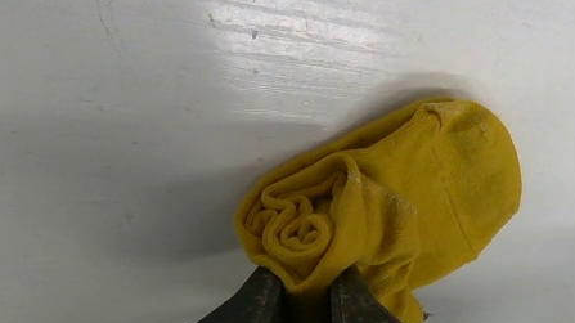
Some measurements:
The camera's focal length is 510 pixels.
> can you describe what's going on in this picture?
a bunched-up, mustard yellow piece of fabric that looks like a sock is lying on a smooth white surface. the dark tips of a gripper are at the bottom edge, right up against the fabric. the surface is a bit shiny, with a few small marks and specks on it.
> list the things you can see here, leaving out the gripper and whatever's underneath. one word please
fabric
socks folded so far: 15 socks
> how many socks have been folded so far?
15 socks
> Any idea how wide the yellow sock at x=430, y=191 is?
About 7.3 cm.
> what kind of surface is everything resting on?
a shiny white surface with small marks
